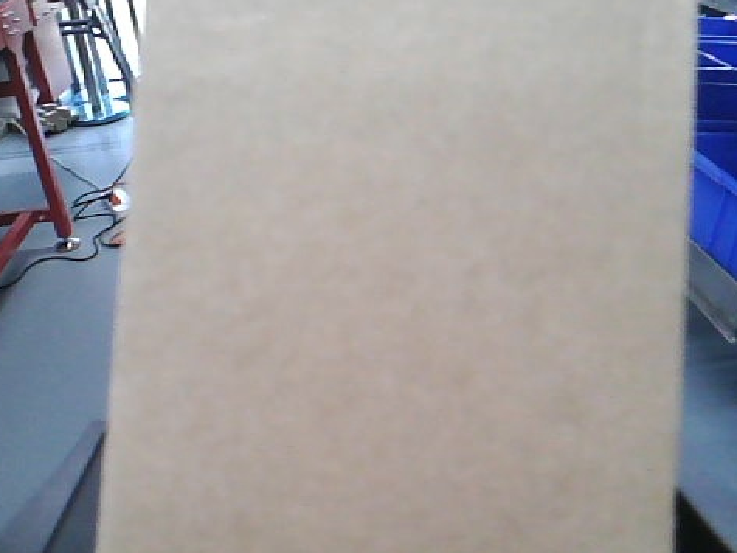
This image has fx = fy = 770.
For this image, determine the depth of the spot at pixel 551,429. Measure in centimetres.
About 7.3 cm from the camera.
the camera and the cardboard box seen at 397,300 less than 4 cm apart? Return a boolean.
False
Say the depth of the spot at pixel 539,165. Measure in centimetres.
It's 7.3 cm away.
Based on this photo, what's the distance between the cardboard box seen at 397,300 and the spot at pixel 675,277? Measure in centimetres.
Best guess: 2.6 cm.
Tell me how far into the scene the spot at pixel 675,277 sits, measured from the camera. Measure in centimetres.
Maybe 7.2 cm.
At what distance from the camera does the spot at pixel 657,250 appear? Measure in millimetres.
73 mm, roughly.
